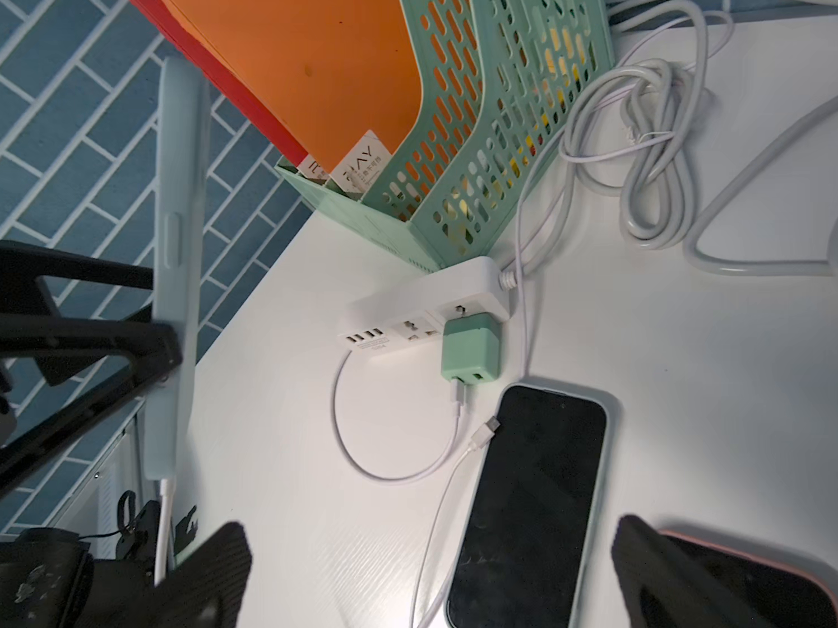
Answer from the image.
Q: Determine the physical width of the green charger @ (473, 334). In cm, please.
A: About 4.4 cm.
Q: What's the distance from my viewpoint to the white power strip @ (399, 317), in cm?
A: Roughly 31.5 cm.
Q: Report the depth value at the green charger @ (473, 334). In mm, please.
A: It's roughly 284 mm from the lens.
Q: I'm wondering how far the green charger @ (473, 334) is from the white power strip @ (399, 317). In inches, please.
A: approx 2.6 in
